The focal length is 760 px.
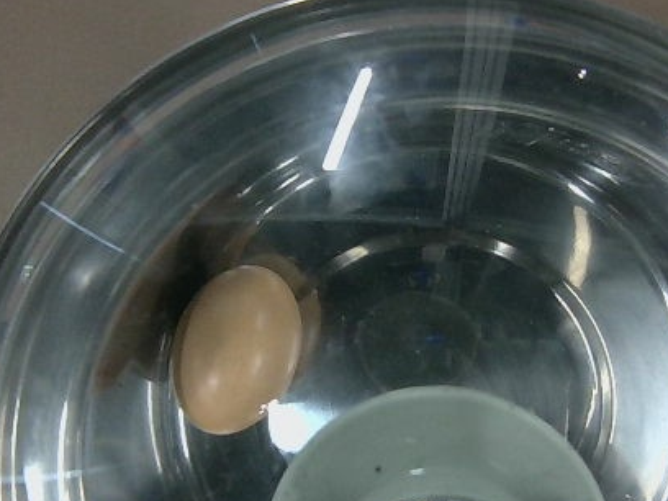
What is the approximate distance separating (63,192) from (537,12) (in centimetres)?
12.8

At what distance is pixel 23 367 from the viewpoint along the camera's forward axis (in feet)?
0.675

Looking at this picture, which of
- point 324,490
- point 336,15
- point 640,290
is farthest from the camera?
point 640,290

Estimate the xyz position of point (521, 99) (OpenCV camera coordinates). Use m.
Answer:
(0.052, -0.042, 0.211)

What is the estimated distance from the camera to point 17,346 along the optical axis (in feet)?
0.668

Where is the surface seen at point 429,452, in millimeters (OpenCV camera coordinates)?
(20, 41, 154)

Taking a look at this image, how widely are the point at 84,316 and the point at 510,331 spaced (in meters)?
0.152

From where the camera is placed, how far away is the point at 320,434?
162 millimetres

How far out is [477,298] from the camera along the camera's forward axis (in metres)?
0.283

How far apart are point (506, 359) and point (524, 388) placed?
0.013 metres

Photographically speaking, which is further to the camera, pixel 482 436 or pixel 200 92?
pixel 200 92

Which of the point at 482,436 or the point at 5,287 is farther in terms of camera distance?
the point at 5,287

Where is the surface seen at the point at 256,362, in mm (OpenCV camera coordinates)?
(-26, 38, 257)

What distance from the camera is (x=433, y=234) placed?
27.8cm

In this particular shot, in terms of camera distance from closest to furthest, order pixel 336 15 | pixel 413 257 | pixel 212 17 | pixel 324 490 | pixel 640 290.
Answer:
1. pixel 324 490
2. pixel 336 15
3. pixel 640 290
4. pixel 413 257
5. pixel 212 17

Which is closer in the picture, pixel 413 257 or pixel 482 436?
pixel 482 436

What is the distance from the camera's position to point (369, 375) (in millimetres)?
289

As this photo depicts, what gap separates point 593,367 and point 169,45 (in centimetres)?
21.4

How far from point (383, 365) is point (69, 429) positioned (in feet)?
0.386

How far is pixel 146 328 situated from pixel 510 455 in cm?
12.9

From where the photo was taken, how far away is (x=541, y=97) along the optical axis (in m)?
0.208

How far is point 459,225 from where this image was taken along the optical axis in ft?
0.899

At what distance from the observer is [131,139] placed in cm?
20.3
